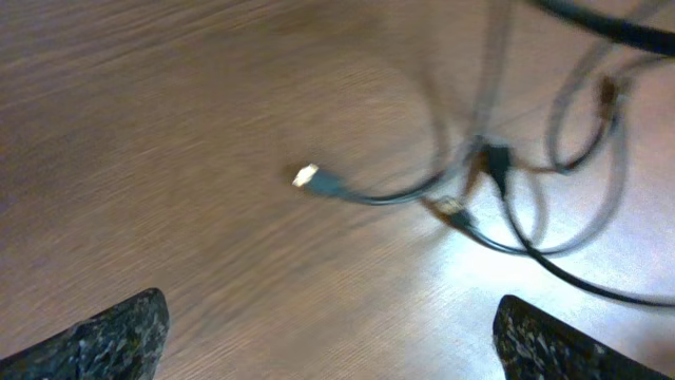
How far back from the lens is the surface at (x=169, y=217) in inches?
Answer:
It's about 8.3 in away.
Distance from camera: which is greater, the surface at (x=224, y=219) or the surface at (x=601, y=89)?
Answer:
The surface at (x=601, y=89) is further.
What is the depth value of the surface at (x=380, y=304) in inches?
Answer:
About 9.6 in.
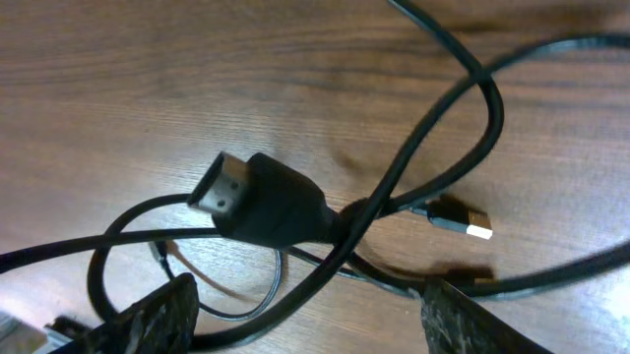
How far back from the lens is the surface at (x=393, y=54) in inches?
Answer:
It's about 6.4 in away.
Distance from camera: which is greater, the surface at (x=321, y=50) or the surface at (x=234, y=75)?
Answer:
The surface at (x=234, y=75) is further.
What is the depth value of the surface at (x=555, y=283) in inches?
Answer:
About 6.6 in.
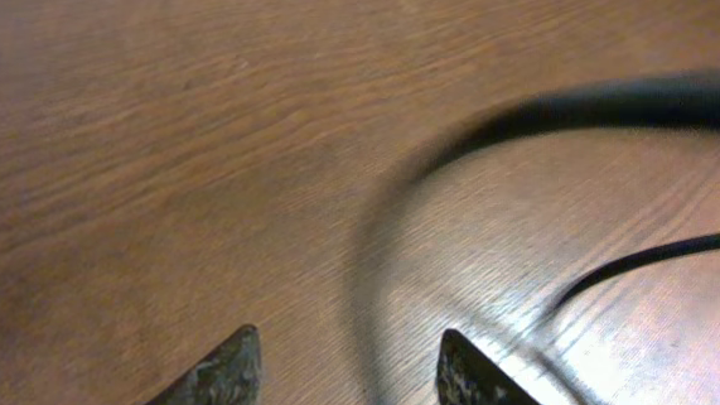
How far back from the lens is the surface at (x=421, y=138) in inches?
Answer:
It's about 9.0 in away.
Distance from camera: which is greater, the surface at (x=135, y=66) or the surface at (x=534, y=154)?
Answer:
The surface at (x=534, y=154) is further.
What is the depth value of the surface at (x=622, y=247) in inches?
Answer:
About 10.6 in.
